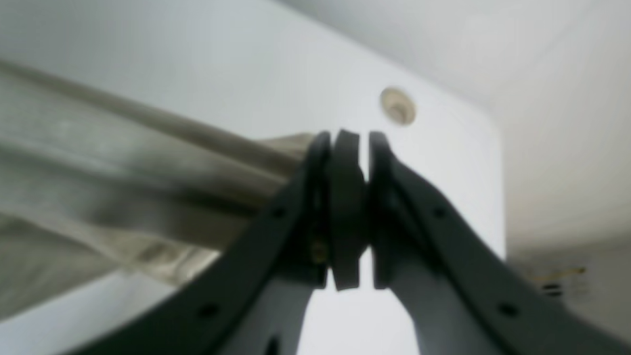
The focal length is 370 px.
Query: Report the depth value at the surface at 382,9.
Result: approximately 21.7 inches
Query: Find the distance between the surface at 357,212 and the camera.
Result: approximately 3.6 inches
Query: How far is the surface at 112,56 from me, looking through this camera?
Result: approximately 16.3 inches
